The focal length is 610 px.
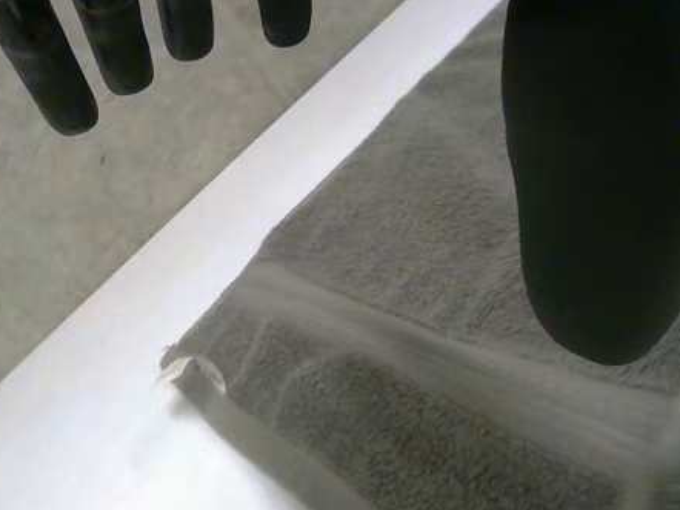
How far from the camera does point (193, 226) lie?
2.054 feet

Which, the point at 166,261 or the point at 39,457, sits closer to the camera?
the point at 39,457

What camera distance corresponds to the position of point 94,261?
2.151 ft

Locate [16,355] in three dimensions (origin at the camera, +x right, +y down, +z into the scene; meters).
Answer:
(-0.355, 0.111, 0.638)

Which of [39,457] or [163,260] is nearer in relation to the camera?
[39,457]

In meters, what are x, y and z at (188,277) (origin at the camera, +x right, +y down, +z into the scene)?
(-0.138, 0.020, 0.541)

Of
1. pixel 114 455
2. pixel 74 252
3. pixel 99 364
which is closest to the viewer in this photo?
pixel 114 455

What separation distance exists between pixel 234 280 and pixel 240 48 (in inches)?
12.74

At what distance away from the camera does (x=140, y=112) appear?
2.107 feet

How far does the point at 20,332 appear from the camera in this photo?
0.636m

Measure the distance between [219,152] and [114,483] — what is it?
0.413 metres

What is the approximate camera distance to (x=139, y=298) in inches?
22.59

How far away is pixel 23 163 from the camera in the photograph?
59.9 centimetres

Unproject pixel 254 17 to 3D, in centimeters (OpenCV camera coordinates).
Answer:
(-9.7, -27.0, 67.6)

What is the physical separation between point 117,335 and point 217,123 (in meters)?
0.275

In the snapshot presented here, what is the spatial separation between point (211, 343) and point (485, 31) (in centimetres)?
36.7

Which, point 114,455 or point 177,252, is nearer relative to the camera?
point 114,455

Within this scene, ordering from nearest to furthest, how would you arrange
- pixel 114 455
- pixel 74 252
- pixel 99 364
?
pixel 114 455 → pixel 99 364 → pixel 74 252

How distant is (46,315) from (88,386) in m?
0.187

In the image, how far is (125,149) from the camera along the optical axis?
0.643 m

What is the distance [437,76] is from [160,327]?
1.070 feet

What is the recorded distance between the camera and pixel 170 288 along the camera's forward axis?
55.0 centimetres

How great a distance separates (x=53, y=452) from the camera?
1.483ft
